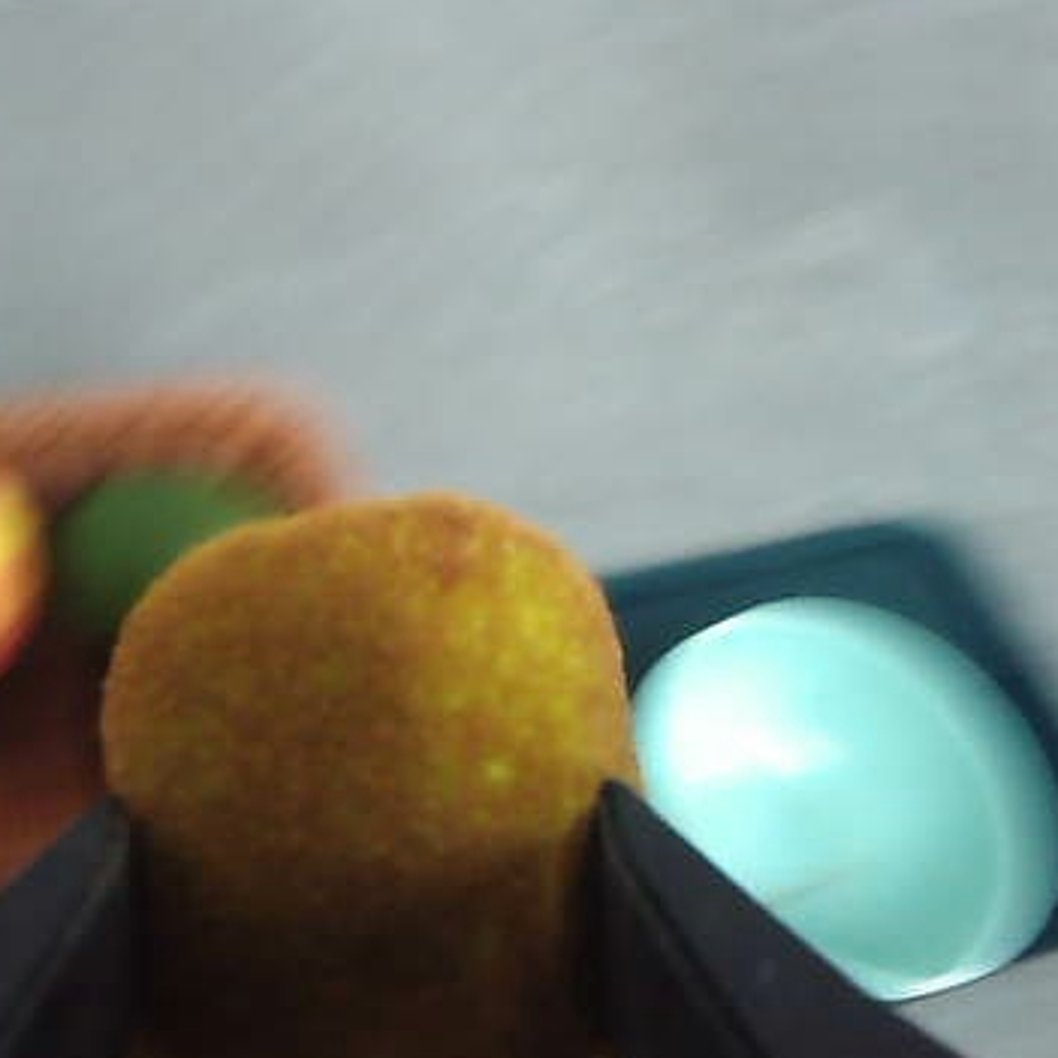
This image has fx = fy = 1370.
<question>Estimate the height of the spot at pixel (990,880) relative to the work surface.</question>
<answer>around 0.057 m</answer>
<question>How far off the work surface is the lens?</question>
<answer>around 0.420 m</answer>
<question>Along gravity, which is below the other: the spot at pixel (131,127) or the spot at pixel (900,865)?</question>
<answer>the spot at pixel (131,127)</answer>
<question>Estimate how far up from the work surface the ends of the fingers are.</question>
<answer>around 0.304 m</answer>
